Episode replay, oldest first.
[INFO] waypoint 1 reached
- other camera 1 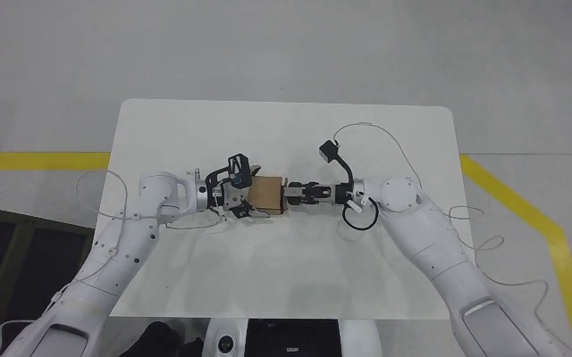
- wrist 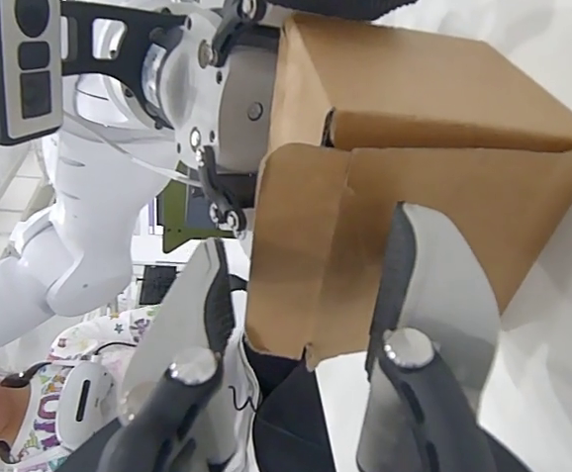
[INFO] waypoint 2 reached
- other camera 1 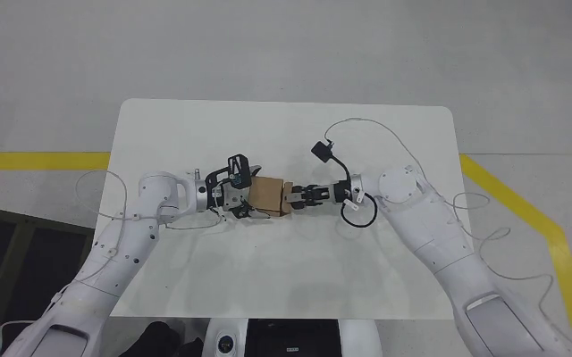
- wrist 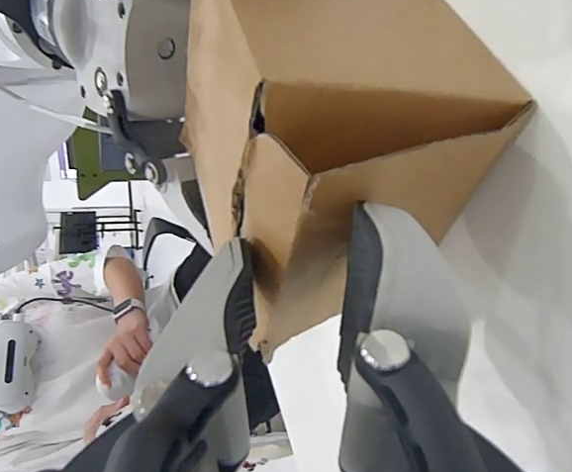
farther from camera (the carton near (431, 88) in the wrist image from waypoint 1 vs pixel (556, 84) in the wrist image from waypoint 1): pixel (556, 84) in the wrist image from waypoint 1
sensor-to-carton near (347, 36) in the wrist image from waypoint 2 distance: 12.1 cm
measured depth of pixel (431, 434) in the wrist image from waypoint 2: 7.1 cm
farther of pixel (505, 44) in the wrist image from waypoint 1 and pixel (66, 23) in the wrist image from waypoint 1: pixel (66, 23) in the wrist image from waypoint 1
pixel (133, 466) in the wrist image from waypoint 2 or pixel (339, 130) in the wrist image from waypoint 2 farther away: pixel (339, 130) in the wrist image from waypoint 2
